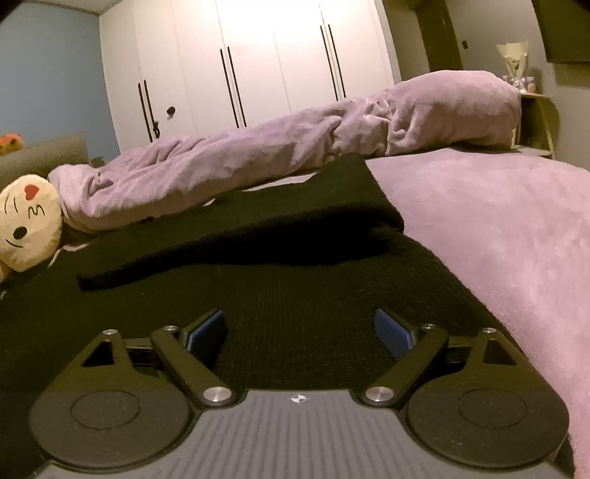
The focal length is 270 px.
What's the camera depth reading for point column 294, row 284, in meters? 0.17 meters
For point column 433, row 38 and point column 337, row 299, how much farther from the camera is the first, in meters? 2.24 meters
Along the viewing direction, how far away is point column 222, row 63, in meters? 1.74 meters
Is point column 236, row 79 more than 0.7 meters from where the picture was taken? yes
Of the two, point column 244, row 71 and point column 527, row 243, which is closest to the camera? point column 527, row 243
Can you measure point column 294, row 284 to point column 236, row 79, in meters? 2.16 meters
